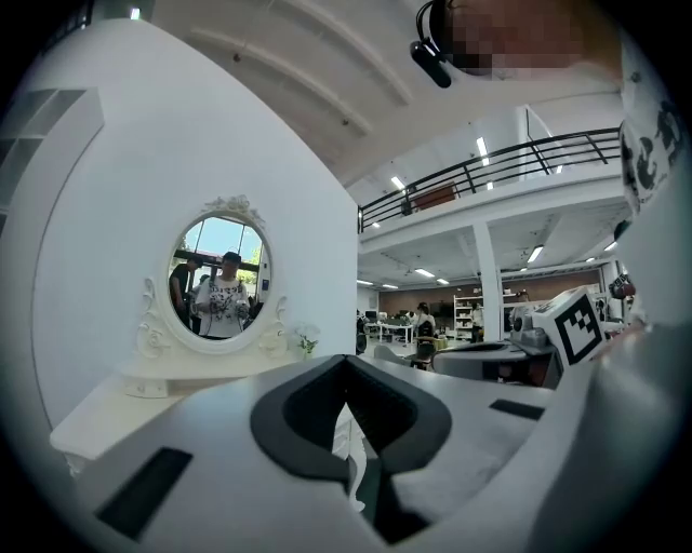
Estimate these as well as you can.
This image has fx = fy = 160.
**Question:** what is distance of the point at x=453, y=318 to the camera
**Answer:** 19.5 ft

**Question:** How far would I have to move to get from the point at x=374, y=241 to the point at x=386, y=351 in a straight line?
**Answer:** 8.6 ft

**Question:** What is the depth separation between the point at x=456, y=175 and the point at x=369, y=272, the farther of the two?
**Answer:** 8.7 ft

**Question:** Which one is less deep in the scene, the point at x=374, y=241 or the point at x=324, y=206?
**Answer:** the point at x=324, y=206

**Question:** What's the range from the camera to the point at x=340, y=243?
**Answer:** 3.8 ft

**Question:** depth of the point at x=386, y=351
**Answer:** 4.7 ft

